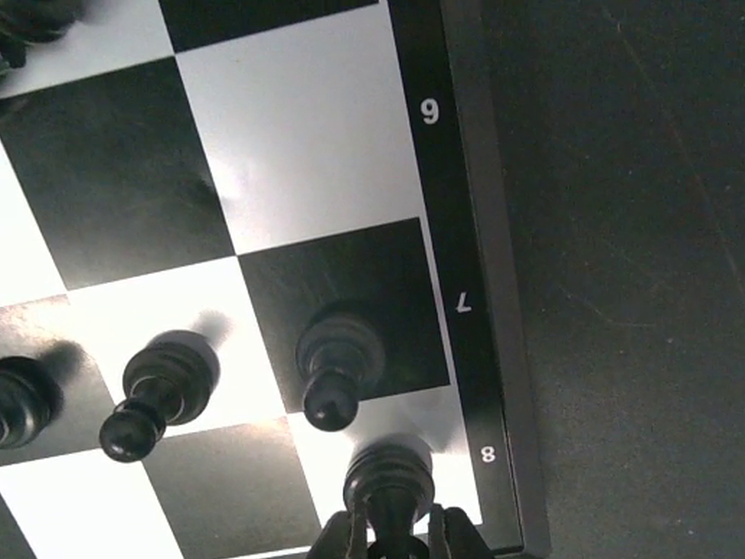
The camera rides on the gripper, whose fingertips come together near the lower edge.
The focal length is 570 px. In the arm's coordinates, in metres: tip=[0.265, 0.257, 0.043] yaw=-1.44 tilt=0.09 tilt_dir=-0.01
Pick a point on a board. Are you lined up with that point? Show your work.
Board: pixel (221, 167)
Spot straight below the gripper: (396, 537)
Offset right in the image ≈ -0.028 m
Offset up in the image ≈ 0.060 m
Image right, in the arm's axes = (cos(yaw), sin(yaw)) = (cos(-1.44), sin(-1.44)) = (0.130, -0.991)
Image up, in the arm's axes = (-sin(yaw), cos(yaw)) = (0.991, 0.130)
Move = offset right × image right + offset up × image up = -0.028 × (0.130, -0.991) + 0.060 × (0.991, 0.130) = (0.056, 0.036) m
Target = tip + move = (0.265, 0.257) + (0.056, 0.036) = (0.321, 0.293) m
Length of the move = √(0.056² + 0.036²) = 0.067 m
Lined up (within 0.02 m)? 0.067 ≥ 0.02, so no
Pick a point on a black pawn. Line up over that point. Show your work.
Black pawn: pixel (6, 404)
Spot straight below the gripper: (396, 537)
Offset right in the image ≈ -0.070 m
Offset up in the image ≈ 0.020 m
Image right, in the arm's axes = (cos(yaw), sin(yaw)) = (cos(-1.44), sin(-1.44)) = (0.130, -0.991)
Image up, in the arm's axes = (-sin(yaw), cos(yaw)) = (0.991, 0.130)
Move = offset right × image right + offset up × image up = -0.070 × (0.130, -0.991) + 0.020 × (0.991, 0.130) = (0.011, 0.072) m
Target = tip + move = (0.265, 0.257) + (0.011, 0.072) = (0.276, 0.329) m
Length of the move = √(0.011² + 0.072²) = 0.073 m
Lined up before the move (within 0.02 m)? 0.073 ≥ 0.02, so no
